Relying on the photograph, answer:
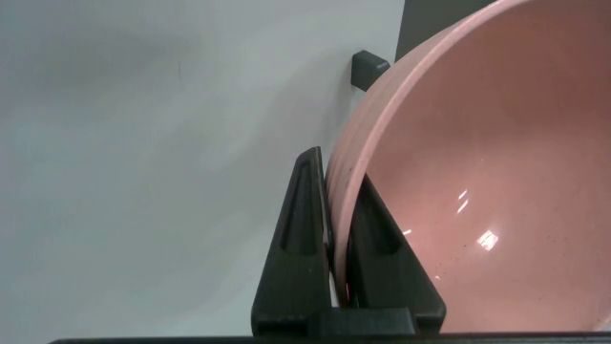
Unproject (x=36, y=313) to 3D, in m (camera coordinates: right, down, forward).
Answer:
(-0.128, 0.065, 0.149)

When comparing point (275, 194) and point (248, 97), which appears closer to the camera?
point (248, 97)

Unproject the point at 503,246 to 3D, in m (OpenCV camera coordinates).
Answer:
(0.097, 0.033, 0.152)

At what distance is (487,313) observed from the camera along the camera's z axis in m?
0.142

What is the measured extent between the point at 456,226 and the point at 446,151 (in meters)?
0.039

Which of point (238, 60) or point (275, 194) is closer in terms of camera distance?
point (238, 60)

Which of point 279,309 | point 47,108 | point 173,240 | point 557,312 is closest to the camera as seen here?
point 279,309

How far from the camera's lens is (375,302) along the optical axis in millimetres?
65

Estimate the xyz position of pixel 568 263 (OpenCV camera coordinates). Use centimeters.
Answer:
(12.2, 3.9, 14.3)

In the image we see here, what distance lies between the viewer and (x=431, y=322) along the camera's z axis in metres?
0.062

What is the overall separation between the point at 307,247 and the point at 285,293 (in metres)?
0.014

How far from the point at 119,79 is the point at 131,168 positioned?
41 mm

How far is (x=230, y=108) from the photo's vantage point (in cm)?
15.4

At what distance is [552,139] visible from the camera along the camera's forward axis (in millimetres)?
140

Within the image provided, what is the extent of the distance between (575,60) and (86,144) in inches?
7.31

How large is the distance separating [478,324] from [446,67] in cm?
11.2

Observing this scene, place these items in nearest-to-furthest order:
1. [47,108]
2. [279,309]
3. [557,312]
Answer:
[279,309]
[47,108]
[557,312]

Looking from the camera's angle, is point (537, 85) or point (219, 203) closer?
point (537, 85)

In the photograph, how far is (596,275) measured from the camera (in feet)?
0.457

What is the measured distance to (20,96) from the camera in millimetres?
97

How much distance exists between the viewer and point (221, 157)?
0.170 m

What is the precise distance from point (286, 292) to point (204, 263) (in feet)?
0.552

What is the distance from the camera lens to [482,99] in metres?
0.132
